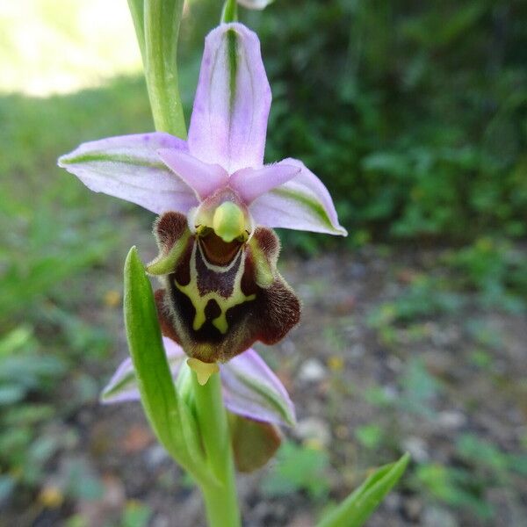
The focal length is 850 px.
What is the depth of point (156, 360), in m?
0.072
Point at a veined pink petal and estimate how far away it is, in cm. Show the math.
Position in the image: (230, 100)
Edges: (228, 172), (234, 23)
Size in pixels = √((234 - 228)² + (172 - 23)²) = 149 px
Real size ≈ 1.3 cm
Distance from the camera = focal length × real size / size in pixels = 850 × 1.3 / 149 = 7.4 cm
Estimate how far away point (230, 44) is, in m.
0.071
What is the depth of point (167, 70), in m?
0.076
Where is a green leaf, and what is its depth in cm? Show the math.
Position in the image: (157, 371)
Edges: (131, 249), (196, 477)
Size in pixels = √((196 - 131)² + (477 - 249)²) = 237 px
Real size ≈ 2.1 cm
Distance from the camera = focal length × real size / size in pixels = 850 × 2.1 / 237 = 7.5 cm
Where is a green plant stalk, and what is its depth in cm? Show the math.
Position in the image: (217, 454)
Edges: (212, 375), (226, 526)
Size in pixels = √((226 - 212)² + (526 - 375)²) = 152 px
Real size ≈ 1.5 cm
Distance from the camera = focal length × real size / size in pixels = 850 × 1.5 / 152 = 8.4 cm
